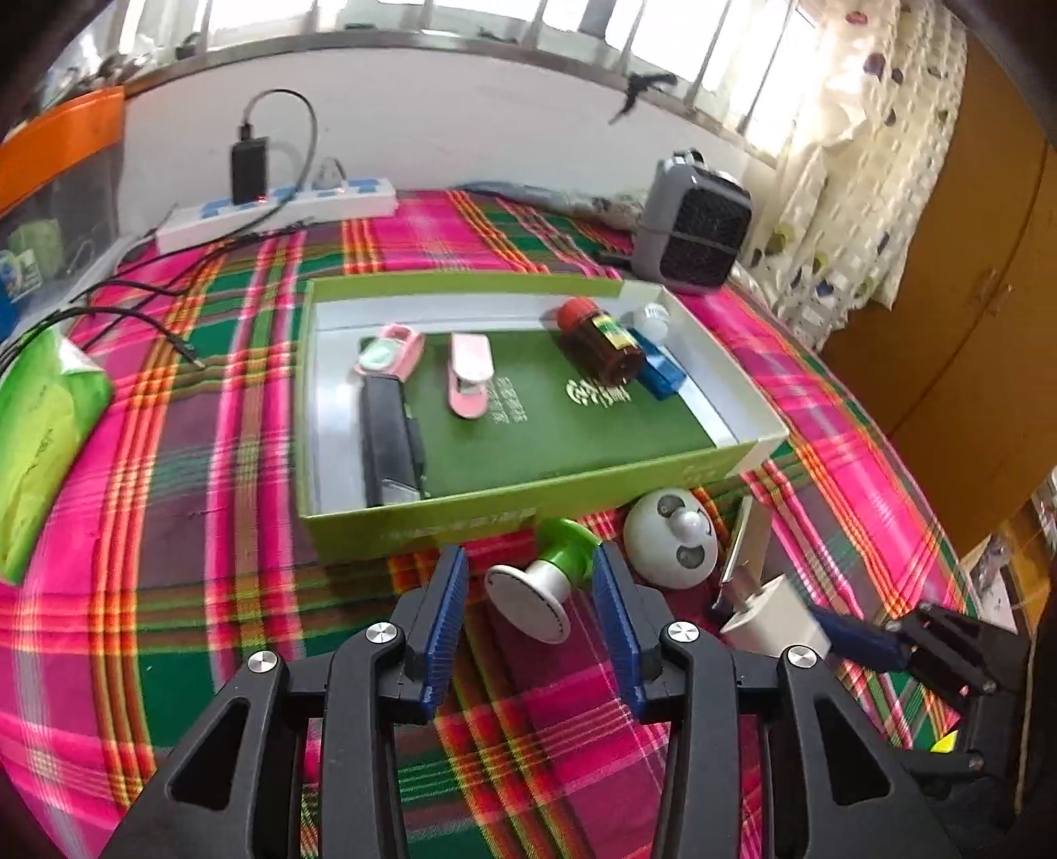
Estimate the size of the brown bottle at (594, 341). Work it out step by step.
Real size ≈ 6.1 cm
Edges: (560, 307), (632, 379)
Size in the image = √((632 - 560)² + (379 - 307)²) = 102 px
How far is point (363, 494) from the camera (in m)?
0.152
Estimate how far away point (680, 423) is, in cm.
23.0
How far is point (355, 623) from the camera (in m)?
0.123
